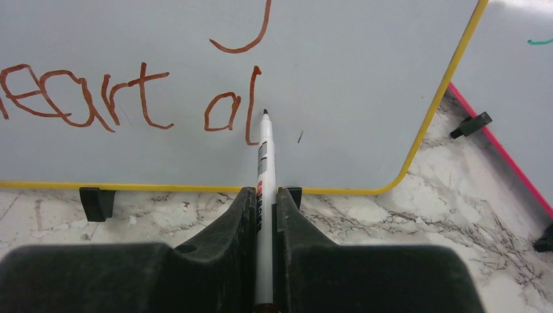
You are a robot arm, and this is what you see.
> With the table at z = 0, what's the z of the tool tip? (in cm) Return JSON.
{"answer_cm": 12.1}
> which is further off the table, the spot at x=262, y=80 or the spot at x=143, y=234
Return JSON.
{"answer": "spot at x=262, y=80"}
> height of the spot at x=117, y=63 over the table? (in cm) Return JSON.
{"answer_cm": 10.6}
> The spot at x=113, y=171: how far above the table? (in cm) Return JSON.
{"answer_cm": 3.7}
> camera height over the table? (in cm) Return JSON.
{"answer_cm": 26.8}
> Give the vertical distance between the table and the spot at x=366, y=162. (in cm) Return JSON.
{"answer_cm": 5.6}
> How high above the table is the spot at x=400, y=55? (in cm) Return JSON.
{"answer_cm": 12.5}
